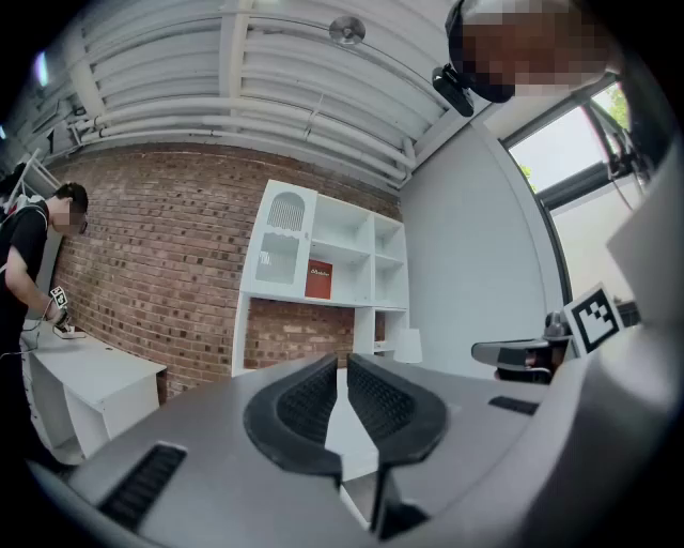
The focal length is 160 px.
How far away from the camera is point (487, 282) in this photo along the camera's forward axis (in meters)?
0.845

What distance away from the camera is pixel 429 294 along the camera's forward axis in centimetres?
125.8

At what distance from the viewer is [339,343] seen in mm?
1110

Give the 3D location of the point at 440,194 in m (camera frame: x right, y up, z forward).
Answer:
(0.921, 0.730, 1.273)

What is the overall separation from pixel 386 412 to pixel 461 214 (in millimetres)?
1479

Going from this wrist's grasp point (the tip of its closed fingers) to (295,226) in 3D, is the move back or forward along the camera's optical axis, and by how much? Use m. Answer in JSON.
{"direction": "forward", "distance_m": 0.728}

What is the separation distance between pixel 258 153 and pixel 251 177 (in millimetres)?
321

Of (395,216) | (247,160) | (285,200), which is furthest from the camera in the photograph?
(395,216)

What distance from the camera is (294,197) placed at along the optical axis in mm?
874

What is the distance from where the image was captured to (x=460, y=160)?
1.083 m

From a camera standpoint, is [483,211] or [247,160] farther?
[247,160]

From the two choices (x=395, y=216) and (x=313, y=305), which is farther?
(x=395, y=216)

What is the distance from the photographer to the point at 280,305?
1.016 metres

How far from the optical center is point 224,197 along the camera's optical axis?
3.323ft

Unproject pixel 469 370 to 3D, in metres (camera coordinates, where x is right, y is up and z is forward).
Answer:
(0.851, -0.650, 0.808)

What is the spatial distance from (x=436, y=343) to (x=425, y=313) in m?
0.260

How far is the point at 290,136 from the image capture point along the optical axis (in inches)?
42.66

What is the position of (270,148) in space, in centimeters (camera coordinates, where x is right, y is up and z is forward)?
(-66.2, 117.5, 122.8)

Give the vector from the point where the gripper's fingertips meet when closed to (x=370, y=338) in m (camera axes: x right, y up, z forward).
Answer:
(0.161, -0.331, 0.787)

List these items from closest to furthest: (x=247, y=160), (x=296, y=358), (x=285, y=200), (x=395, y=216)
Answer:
(x=285, y=200) → (x=296, y=358) → (x=247, y=160) → (x=395, y=216)

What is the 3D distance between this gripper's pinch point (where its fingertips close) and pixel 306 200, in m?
0.946

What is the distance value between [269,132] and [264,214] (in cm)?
93.0

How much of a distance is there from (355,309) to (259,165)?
57.80 inches

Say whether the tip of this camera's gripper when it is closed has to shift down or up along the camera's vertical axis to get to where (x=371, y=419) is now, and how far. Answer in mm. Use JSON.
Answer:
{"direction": "down", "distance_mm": 30}

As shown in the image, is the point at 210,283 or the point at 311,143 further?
the point at 311,143

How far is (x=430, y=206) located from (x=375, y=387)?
5.581ft

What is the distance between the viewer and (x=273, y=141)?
1.121 meters
